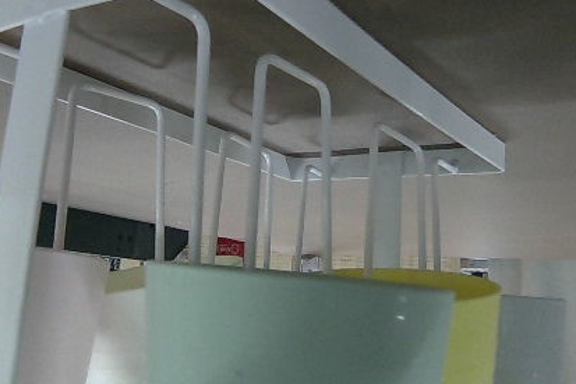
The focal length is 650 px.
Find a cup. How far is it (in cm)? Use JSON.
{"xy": [286, 374], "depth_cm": 12.5}
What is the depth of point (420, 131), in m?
0.318
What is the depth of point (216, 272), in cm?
13.2
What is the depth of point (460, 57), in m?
0.221
